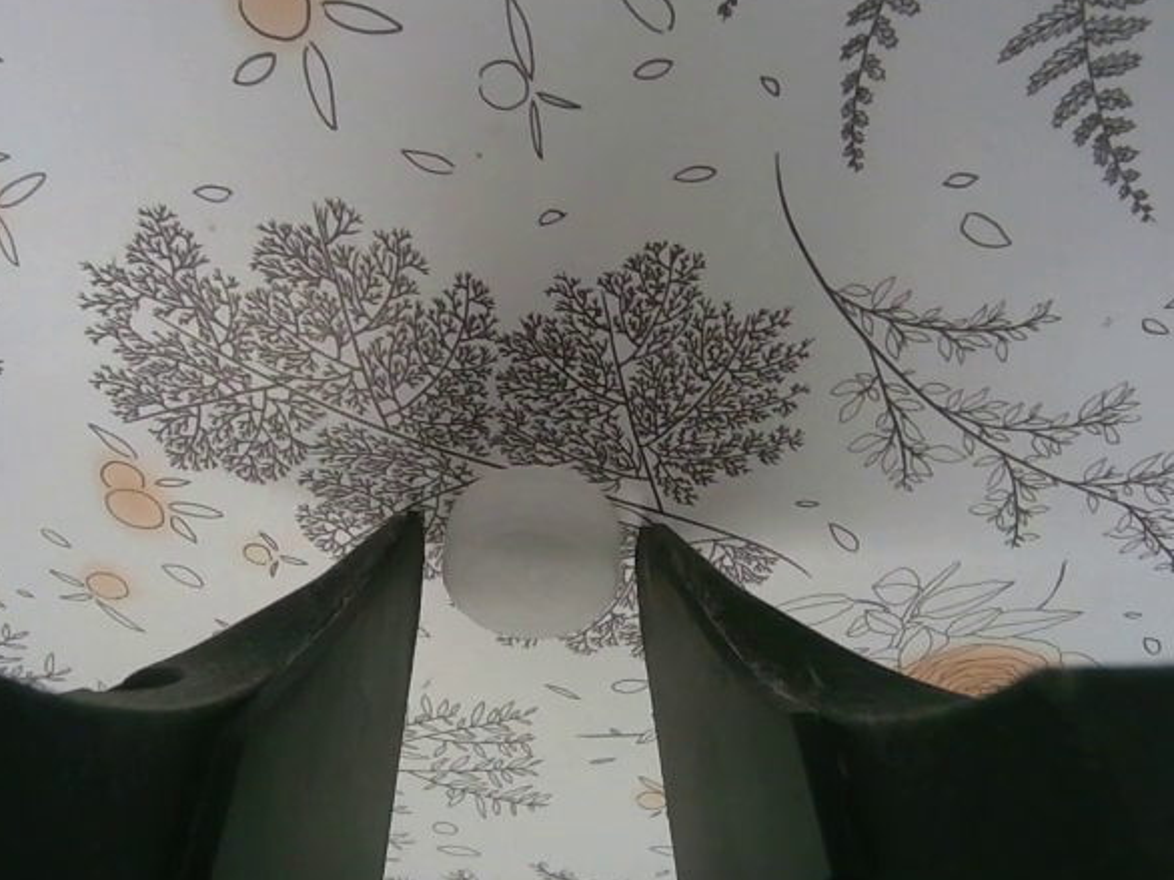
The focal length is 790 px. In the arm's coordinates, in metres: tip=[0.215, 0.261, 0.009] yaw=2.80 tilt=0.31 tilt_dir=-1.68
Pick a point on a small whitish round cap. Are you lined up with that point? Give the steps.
Small whitish round cap: pixel (535, 536)
Going straight down, the gripper lands at: (527, 535)
Offset right in the image ≈ 0.003 m
Offset up in the image ≈ 0.007 m
Image right, in the arm's axes = (cos(yaw), sin(yaw)) = (cos(2.80), sin(2.80)) = (-0.942, 0.335)
Image up, in the arm's axes = (-sin(yaw), cos(yaw)) = (-0.335, -0.942)
Move = offset right × image right + offset up × image up = 0.003 × (-0.942, 0.335) + 0.007 × (-0.335, -0.942) = (-0.005, -0.006) m
New position = tip + move = (0.215, 0.261) + (-0.005, -0.006) = (0.210, 0.255) m
Distance to move = √((-0.005)² + (-0.006)²) = 0.008 m
Lined up (within 0.02 m)? 0.008 < 0.02, so yes
